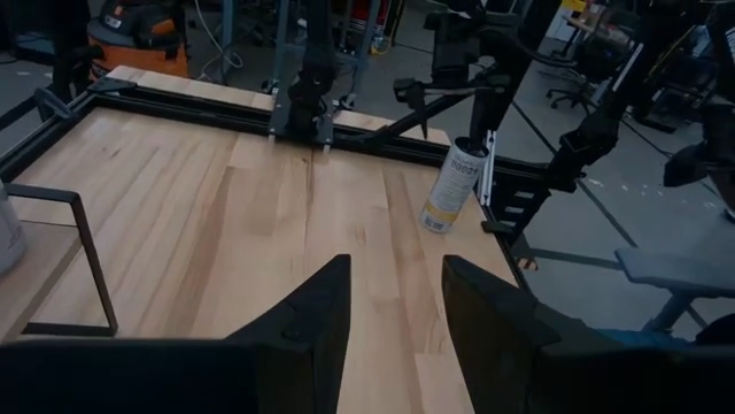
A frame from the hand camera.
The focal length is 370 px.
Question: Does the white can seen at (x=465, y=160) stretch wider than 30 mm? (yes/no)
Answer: Yes.

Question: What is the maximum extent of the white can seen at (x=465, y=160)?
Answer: 153 mm.

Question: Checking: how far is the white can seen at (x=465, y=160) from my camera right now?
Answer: 547 mm.

